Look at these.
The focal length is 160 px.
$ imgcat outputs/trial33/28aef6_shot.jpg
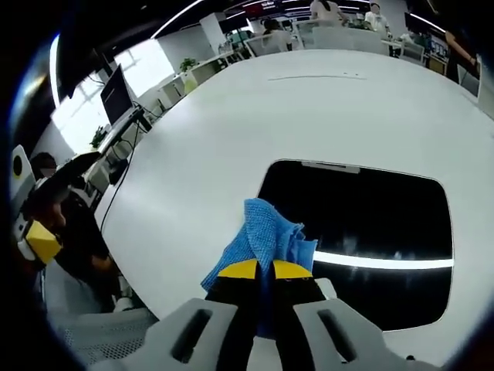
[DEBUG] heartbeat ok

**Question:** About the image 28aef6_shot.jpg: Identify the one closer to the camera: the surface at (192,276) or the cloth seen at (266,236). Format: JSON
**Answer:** {"result": "cloth seen at (266,236)"}

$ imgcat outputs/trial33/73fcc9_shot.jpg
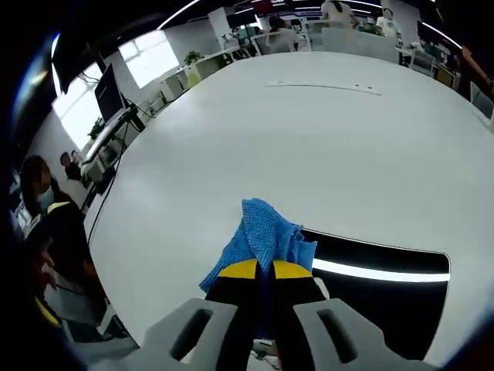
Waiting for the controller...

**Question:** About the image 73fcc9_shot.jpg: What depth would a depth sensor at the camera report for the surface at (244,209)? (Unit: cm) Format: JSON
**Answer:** {"result_cm": 12.7}

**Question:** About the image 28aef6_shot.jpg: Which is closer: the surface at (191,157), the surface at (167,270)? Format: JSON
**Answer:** {"result": "surface at (167,270)"}

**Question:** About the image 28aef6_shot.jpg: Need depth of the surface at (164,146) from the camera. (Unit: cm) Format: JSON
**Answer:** {"result_cm": 36.8}

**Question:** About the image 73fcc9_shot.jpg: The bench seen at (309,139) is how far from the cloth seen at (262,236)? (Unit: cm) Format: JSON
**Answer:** {"result_cm": 16.4}

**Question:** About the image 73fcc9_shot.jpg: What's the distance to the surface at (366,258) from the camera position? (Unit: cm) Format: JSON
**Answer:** {"result_cm": 10.6}

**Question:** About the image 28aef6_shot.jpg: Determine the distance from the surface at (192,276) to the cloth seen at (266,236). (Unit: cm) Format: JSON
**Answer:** {"result_cm": 10.6}

